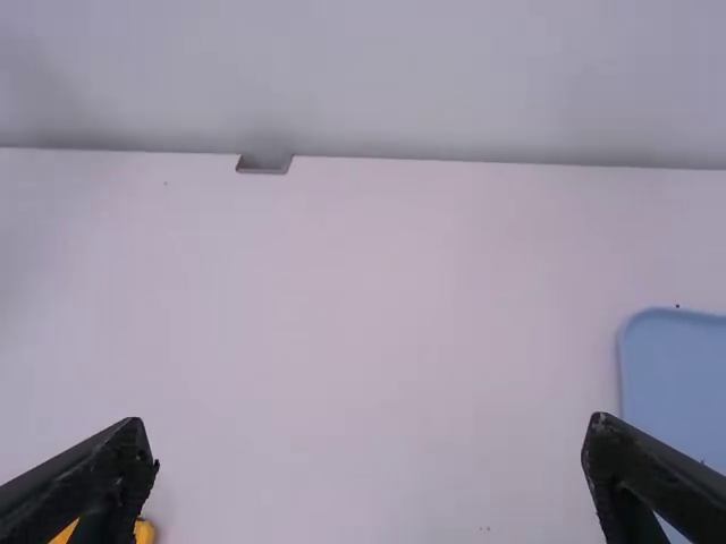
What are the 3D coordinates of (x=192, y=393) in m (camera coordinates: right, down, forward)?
(-0.144, 0.098, 0.372)

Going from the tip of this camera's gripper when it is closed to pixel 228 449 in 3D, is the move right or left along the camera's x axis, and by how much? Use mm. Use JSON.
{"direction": "left", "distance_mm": 106}

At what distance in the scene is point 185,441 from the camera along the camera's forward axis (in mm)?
351

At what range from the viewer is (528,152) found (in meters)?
0.49

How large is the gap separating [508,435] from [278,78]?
15.97 inches

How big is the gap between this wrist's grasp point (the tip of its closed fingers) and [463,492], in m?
0.25

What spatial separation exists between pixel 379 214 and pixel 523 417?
9.23 inches

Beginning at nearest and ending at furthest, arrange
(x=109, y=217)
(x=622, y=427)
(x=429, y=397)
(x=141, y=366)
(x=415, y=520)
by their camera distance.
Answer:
(x=622, y=427)
(x=415, y=520)
(x=429, y=397)
(x=141, y=366)
(x=109, y=217)

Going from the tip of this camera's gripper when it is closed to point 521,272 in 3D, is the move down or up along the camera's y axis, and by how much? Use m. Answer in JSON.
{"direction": "up", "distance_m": 0.039}

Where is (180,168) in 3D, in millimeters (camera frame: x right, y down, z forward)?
(-221, -131, 533)

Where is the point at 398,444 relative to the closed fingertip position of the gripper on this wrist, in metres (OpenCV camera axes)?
(0.025, 0.090, 0.236)

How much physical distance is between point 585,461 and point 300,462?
27.5 cm

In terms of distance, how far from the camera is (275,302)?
41.3 cm

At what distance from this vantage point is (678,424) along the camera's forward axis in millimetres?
313

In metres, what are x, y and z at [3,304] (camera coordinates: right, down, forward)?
(-0.367, 0.028, 0.448)

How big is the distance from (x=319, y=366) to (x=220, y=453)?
0.10m

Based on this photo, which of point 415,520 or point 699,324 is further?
point 699,324

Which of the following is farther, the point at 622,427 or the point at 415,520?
the point at 415,520

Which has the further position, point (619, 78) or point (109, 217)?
point (109, 217)

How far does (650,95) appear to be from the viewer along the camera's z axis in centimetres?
40.9

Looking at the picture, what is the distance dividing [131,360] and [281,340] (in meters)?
0.14

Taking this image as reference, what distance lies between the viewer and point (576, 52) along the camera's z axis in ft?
1.28

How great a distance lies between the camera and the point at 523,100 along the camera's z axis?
0.44 m

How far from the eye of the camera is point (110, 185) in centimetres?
53.1

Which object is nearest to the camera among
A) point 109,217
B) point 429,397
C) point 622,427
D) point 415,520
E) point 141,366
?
point 622,427

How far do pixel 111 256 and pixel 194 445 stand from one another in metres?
0.24

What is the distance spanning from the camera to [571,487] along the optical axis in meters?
0.30
